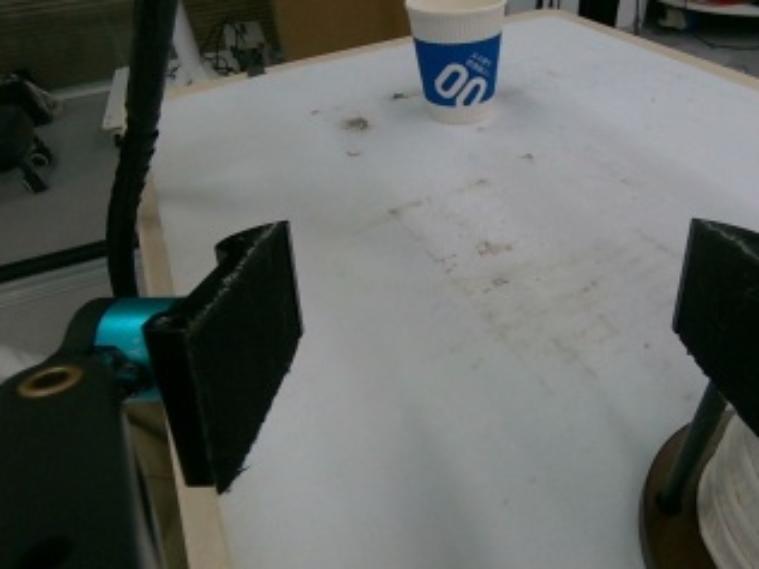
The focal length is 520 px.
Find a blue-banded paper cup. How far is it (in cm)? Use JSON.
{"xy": [455, 20], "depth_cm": 38.8}
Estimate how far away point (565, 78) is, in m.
0.51
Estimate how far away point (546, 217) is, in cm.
33.7
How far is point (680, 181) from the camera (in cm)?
36.3
